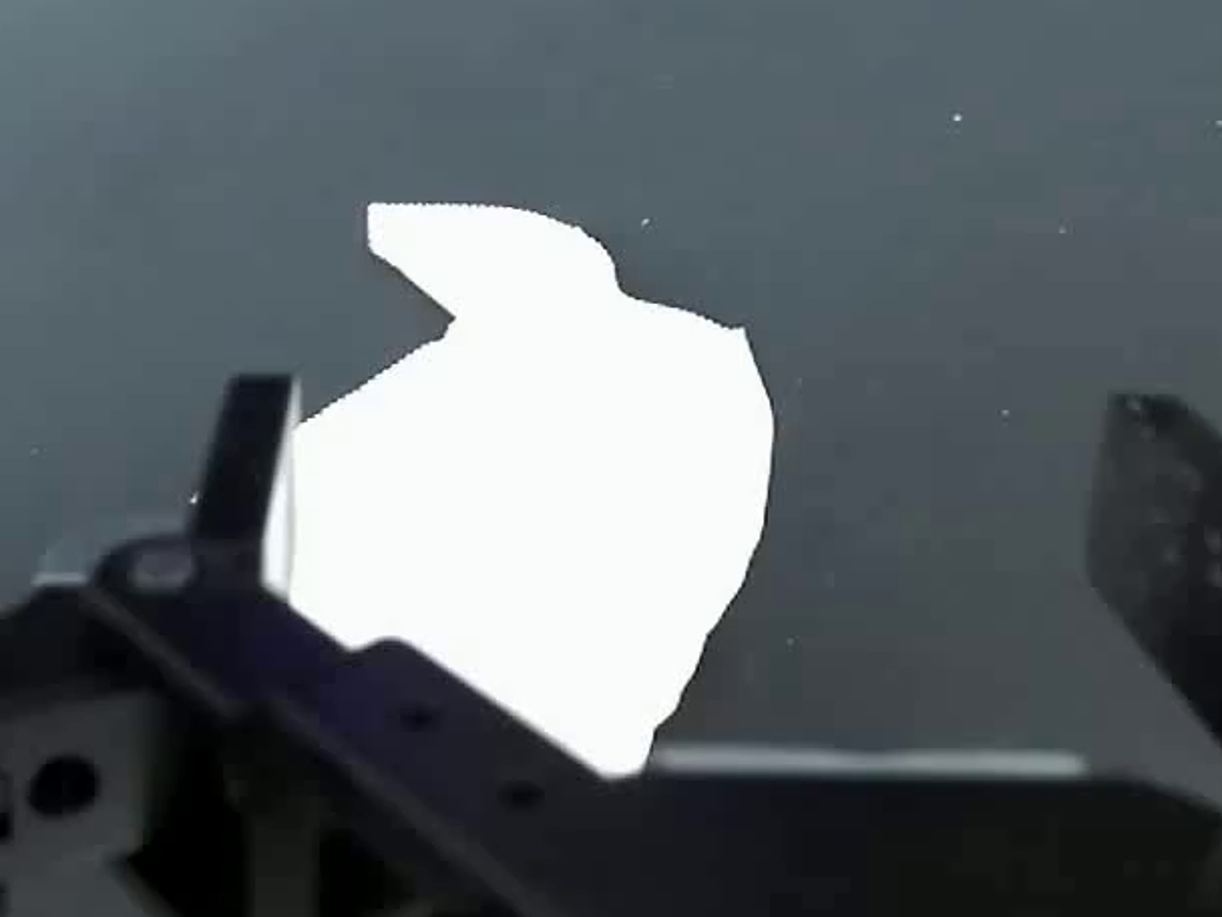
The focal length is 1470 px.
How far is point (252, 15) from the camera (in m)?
0.522
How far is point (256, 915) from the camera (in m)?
0.099
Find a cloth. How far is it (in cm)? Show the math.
Location: (539, 485)
Edges: (360, 386), (746, 576)
Size in pixels = √((746 − 360)² + (576 − 386)²) = 430 px
True size ≈ 16.7 cm
Distance = focal length × true size / size in pixels = 1470 × 16.7 / 430 = 57.1 cm
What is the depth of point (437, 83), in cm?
53.0
